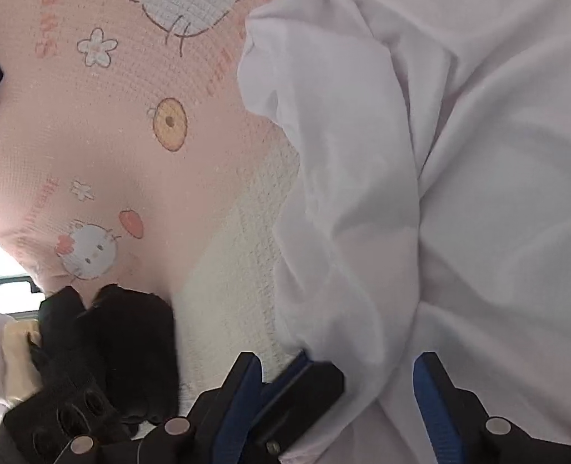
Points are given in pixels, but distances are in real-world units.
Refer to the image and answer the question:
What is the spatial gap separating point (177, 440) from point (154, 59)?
0.351 m

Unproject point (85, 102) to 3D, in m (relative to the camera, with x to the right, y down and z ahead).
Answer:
(-0.268, -0.174, 0.373)

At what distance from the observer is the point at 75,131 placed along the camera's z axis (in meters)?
0.412

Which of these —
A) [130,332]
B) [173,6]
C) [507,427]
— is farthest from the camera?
[130,332]

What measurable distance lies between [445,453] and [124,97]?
425mm

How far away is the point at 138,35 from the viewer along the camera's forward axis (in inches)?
11.79

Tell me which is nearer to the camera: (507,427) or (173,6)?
(507,427)

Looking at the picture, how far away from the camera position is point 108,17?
0.288m

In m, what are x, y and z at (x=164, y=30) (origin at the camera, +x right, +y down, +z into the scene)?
(-0.131, -0.206, 0.291)

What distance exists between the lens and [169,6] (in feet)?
0.903

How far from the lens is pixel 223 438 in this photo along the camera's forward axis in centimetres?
8.0

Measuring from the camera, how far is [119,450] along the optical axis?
72 millimetres

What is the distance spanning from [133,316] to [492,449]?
504 millimetres

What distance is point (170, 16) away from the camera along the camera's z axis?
281 millimetres

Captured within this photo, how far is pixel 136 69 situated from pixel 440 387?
39.1cm

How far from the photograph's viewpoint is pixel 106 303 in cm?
48.8

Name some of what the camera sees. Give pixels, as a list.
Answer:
- shirt (535, 162)

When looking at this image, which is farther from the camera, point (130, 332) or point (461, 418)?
point (130, 332)
